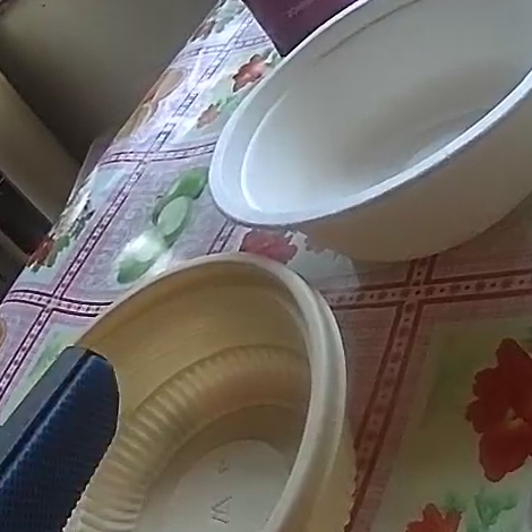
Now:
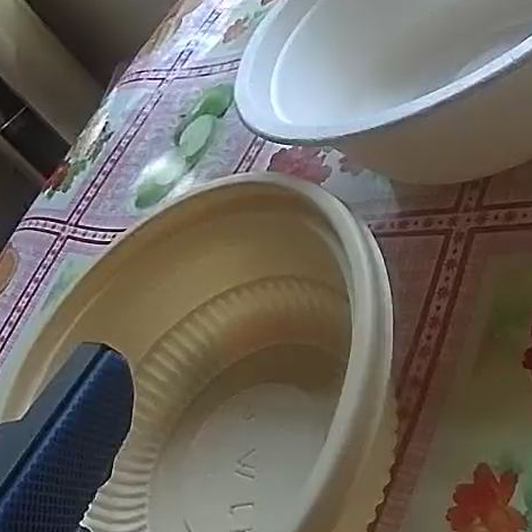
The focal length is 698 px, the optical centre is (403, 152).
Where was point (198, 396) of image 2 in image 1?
[177, 453]
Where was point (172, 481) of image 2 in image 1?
[155, 527]
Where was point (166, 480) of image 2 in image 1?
[149, 526]
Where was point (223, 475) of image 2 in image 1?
[202, 522]
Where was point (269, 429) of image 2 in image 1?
[243, 480]
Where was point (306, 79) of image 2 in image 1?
[272, 167]
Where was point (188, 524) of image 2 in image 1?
out of view
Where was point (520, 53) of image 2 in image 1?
[452, 148]
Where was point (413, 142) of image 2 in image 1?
[364, 225]
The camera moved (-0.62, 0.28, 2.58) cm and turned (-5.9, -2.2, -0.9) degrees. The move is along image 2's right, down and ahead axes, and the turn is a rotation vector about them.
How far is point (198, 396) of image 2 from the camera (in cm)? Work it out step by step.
Match in image 1: (177, 453)
Lens distortion: too large to triangulate
Depth by eye ≈ 21.4 cm
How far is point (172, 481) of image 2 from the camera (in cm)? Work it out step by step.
Match in image 1: (155, 527)
Lens distortion: too large to triangulate
Depth by eye ≈ 19.3 cm
